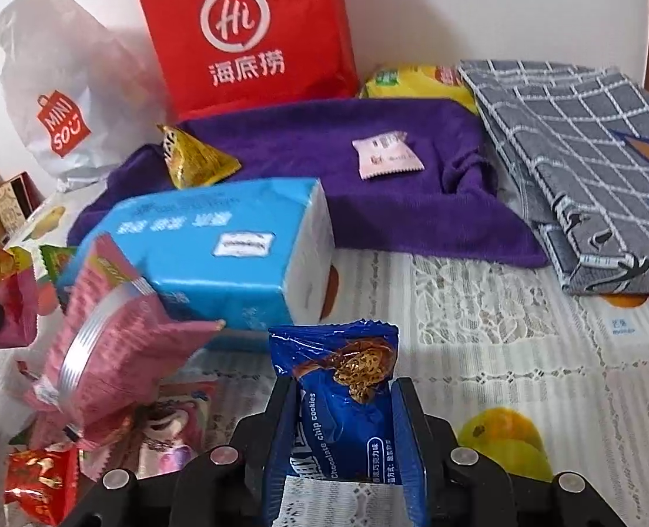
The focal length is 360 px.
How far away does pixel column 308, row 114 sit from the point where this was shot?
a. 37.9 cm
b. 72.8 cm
a
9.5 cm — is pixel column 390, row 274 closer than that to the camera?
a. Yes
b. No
b
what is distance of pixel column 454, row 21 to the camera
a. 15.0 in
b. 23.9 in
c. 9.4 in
a
